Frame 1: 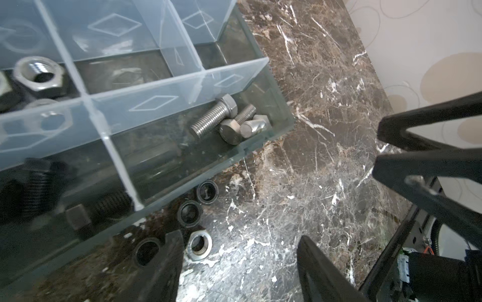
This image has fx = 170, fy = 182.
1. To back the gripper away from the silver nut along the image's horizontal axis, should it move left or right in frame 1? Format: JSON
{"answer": "right"}
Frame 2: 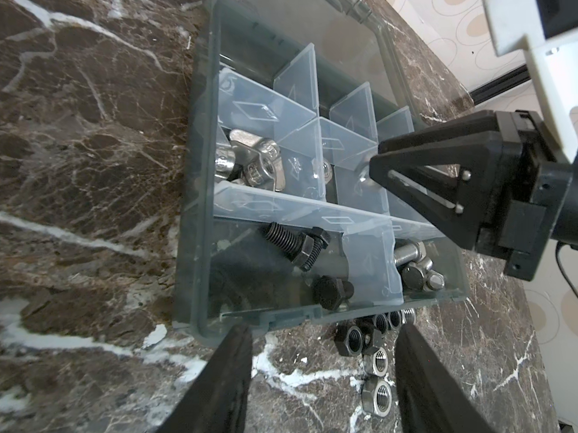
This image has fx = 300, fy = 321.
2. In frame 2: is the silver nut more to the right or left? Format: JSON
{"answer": "right"}
